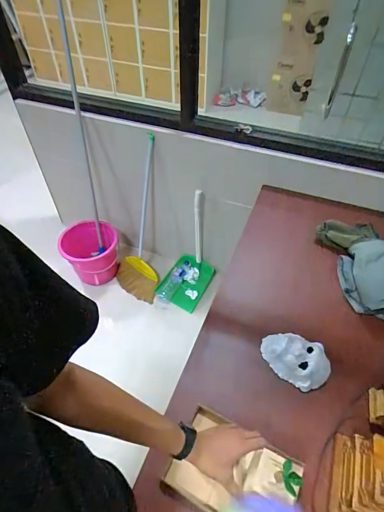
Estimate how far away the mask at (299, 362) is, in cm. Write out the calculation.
Opposite edges: (262, 339), (327, 380)
Real size: about 21.1 cm
Apparent size = sqrt((327 - 262)^2 + (380 - 339)^2) = 77 px
Focal length: about 320 px
Depth = focal length * real size / apparent size = 320 * 21.1 / 77 = 87.7 cm
